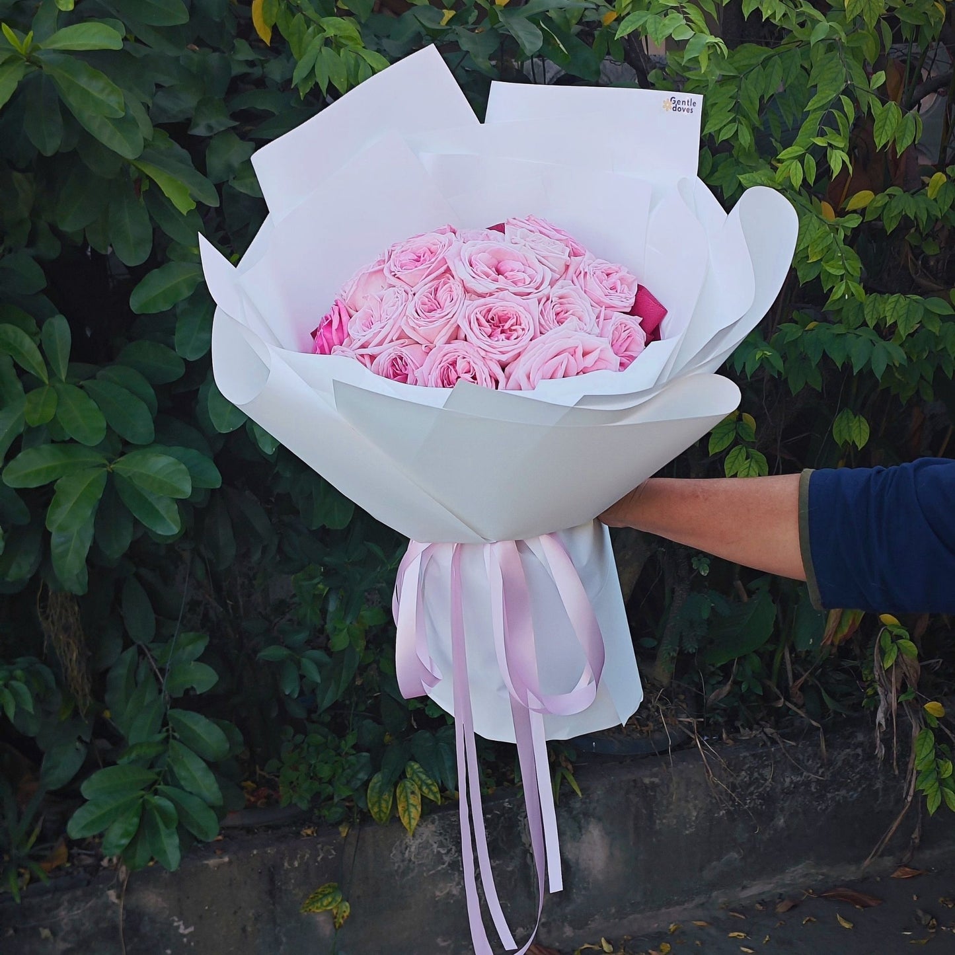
Comparing the pink rose seen at (560, 358) and the green leaf seen at (82, 86), the more distant object is the green leaf.
Along the camera's viewing axis, the rolled sleeve cuff seen at (805, 540) is 1.36 meters out.
Between the surface at (273, 299) and the surface at (187, 341), the one that lies farther from the camera is the surface at (187, 341).
As far as I can tell, the surface at (397, 129) is 1.35 meters from the camera.
The camera sees the surface at (471, 499) at a depth of 1.19 meters.
The straight-line distance between the pink rose seen at (560, 358) and the rolled sleeve cuff seen at (805, 540) is 0.35 meters.
